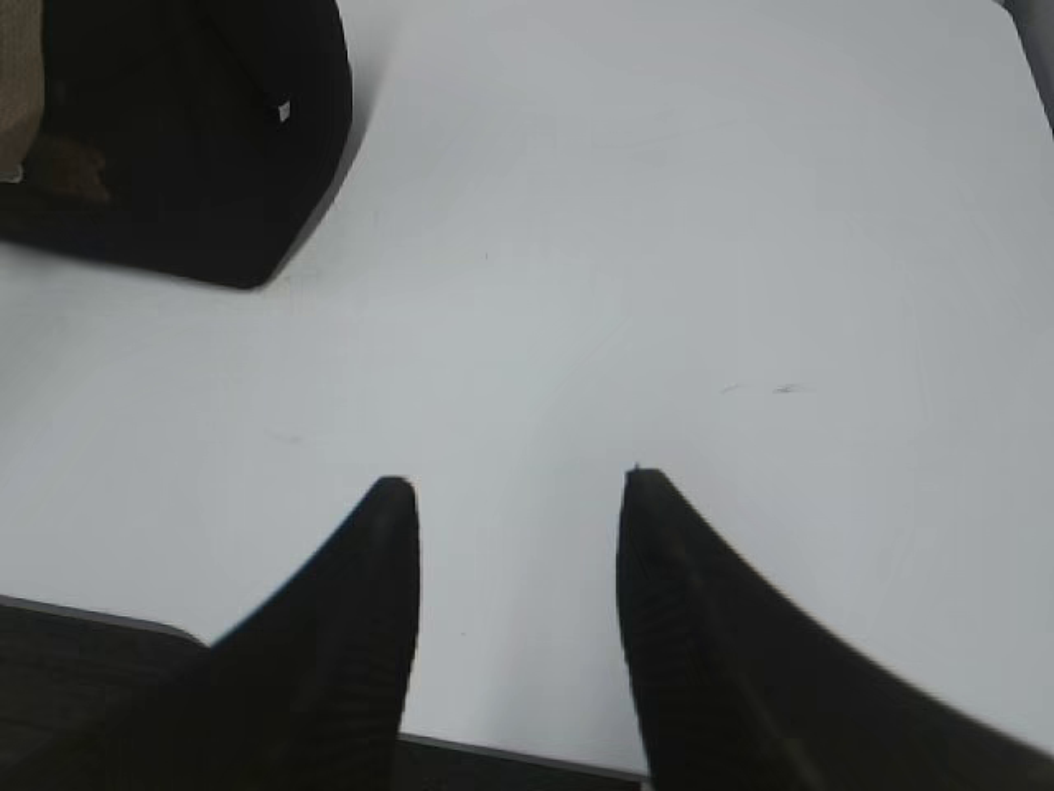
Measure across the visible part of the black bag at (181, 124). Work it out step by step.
Actual size ≈ 16.5 cm
Edges: (45, 97), (352, 158)
Size in pixels = √((352 − 45)² + (158 − 97)²) = 313 px
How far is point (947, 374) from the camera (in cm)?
40.9
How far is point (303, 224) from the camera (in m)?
0.447
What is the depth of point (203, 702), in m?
0.065
